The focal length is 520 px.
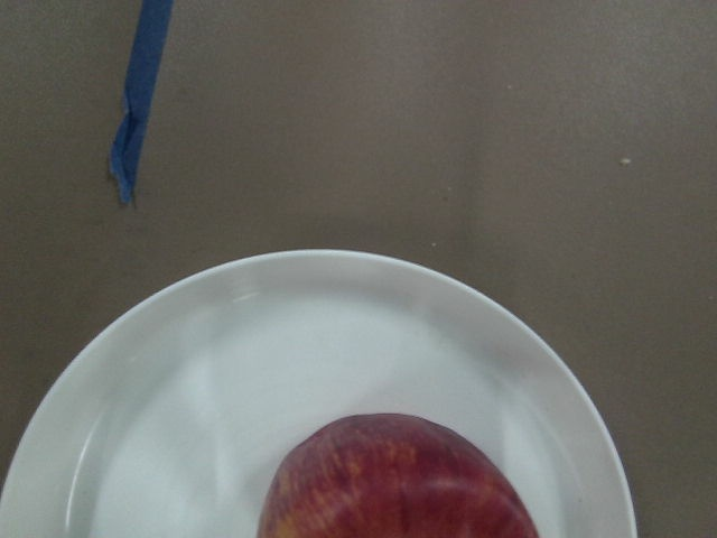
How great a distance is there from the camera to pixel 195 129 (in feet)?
0.563

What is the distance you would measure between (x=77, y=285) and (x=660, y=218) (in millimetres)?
194

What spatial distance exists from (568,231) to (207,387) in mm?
128

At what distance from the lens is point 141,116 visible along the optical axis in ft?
0.562

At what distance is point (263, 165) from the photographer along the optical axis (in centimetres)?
17.2

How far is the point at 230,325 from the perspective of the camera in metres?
0.164

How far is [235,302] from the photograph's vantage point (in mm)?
161

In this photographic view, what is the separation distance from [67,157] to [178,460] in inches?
4.12

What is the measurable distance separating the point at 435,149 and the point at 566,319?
0.234 ft

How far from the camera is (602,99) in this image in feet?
0.574

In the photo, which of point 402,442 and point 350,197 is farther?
point 350,197

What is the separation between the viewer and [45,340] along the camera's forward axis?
16.9 centimetres

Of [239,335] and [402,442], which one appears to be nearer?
[402,442]

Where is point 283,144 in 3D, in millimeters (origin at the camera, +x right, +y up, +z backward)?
(-25, 42, -172)

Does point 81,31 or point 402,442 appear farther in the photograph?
point 81,31

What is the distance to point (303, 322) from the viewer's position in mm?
166

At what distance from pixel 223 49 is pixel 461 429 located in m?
0.146

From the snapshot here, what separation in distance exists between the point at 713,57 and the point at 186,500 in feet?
0.749

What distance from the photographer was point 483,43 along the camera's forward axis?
174mm

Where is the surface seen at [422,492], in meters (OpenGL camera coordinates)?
(0.014, -0.047, -0.111)

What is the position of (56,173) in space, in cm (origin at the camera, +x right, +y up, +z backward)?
(-9.9, 3.2, -17.0)
